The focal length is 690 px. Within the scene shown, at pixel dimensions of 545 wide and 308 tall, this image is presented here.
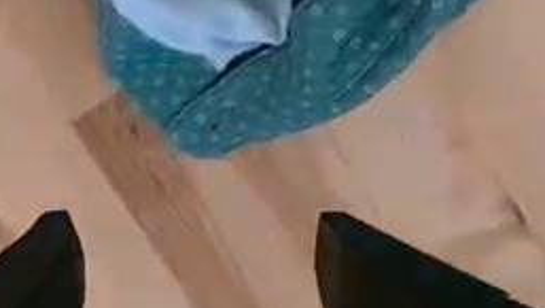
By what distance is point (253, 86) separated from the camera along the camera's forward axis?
0.722ft

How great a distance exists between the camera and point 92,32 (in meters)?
0.229

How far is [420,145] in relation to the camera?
10.15 inches

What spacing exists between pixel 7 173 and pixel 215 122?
0.080m

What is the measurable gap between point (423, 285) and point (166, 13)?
0.464ft

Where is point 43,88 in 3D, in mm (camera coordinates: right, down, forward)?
(-81, -23, 232)

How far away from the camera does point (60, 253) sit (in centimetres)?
8.4

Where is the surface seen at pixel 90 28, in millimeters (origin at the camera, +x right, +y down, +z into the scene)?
(-63, -43, 229)

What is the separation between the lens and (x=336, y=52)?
21.8 cm

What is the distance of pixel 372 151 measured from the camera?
25.6 cm

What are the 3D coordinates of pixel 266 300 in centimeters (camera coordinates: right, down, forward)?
(-0.4, 5.5, 26.5)

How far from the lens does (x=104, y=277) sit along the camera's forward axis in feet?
0.829

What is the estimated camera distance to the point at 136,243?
0.827ft

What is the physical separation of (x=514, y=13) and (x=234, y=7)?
0.332 feet

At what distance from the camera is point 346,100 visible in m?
0.224
